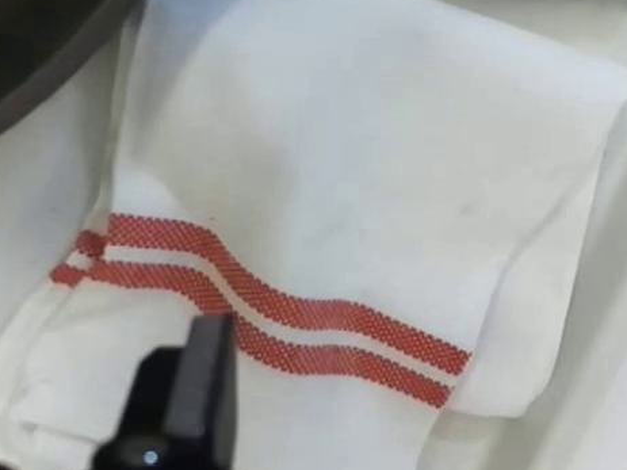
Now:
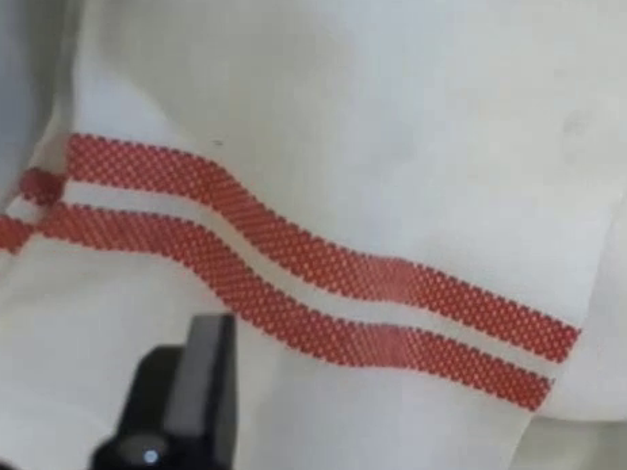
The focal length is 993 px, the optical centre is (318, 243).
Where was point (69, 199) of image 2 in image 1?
[108, 257]
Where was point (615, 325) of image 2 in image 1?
[506, 348]
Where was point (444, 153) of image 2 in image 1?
[372, 229]
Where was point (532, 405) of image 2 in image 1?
[438, 404]
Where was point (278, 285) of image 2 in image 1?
[248, 318]
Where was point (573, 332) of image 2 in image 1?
[465, 354]
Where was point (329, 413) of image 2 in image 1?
[292, 405]
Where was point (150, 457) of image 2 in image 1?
on the gripper
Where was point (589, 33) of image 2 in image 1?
[477, 147]
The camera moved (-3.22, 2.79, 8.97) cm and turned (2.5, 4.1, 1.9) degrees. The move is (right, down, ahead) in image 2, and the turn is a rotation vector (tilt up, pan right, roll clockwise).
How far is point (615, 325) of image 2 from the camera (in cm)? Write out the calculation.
In image 1: (506, 348)
Lens distortion: small
With the camera's turn undone = (506, 348) rotated by (-2.5, -4.1, -1.9) degrees = (438, 386)
Shift in x = 438 − 615 = -177 px
Pixels from centre = 438 − 318 = 120 px
Depth = (focal length × move right − pixels from centre × move ahead) ÷ shift = (993 × (-3.22) − 120 × 8.97) ÷ (-177) = (-3197.46 − 1076.4) ÷ (-177) = -4273.86 ÷ (-177) = 24.1 cm
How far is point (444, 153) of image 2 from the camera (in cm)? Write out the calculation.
In image 1: (372, 229)
Lens distortion: small
With the camera's turn undone = (372, 229) rotated by (-2.5, -4.1, -1.9) degrees = (301, 272)
Shift in x = 301 − 444 = -143 px
Pixels from centre = 301 − 318 = -17 px
Depth = (focal length × move right − pixels from centre × move ahead) ÷ shift = (993 × (-3.22) − (-17) × 8.97) ÷ (-143) = (-3197.46 − (-152.49)) ÷ (-143) = -3044.97 ÷ (-143) = 21.3 cm
